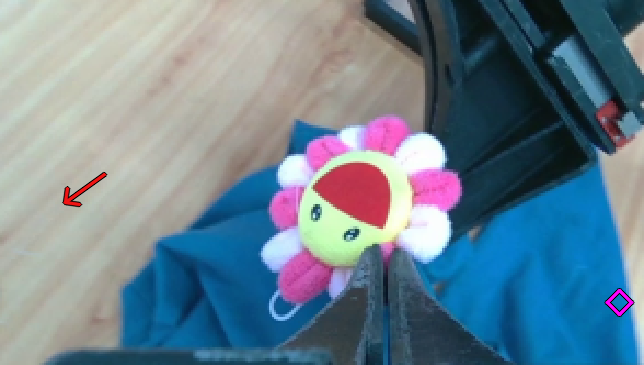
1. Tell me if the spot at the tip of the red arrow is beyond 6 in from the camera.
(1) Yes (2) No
(1)
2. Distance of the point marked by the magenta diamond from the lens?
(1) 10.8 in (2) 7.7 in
(1)
